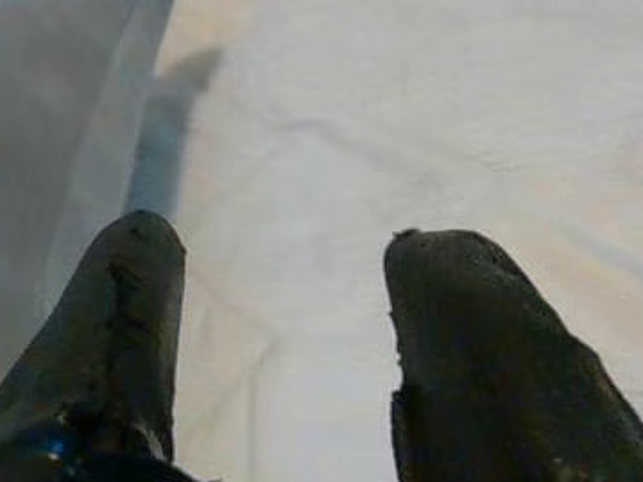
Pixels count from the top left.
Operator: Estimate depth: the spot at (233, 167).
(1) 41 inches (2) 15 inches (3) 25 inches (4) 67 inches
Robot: (2) 15 inches
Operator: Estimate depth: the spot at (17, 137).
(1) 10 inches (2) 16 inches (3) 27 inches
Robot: (1) 10 inches
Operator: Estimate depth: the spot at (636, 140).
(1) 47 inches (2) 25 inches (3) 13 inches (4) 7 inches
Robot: (3) 13 inches
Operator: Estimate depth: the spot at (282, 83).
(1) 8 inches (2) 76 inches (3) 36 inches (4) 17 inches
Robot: (4) 17 inches
